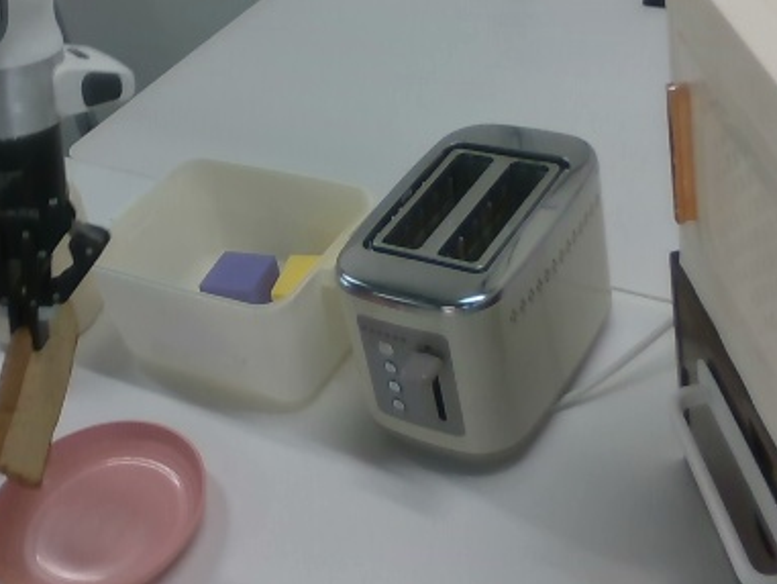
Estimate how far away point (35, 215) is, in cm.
86.3
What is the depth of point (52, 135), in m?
0.839
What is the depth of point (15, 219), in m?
0.868
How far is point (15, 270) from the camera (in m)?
0.909
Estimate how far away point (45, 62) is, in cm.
80.5
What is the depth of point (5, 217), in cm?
86.9
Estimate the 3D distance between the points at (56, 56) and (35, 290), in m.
0.179
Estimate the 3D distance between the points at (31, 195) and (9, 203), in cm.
1.6
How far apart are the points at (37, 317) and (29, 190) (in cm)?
11.7
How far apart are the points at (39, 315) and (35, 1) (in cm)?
24.3
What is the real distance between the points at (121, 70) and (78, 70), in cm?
3.4
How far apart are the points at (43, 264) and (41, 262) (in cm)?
0.4
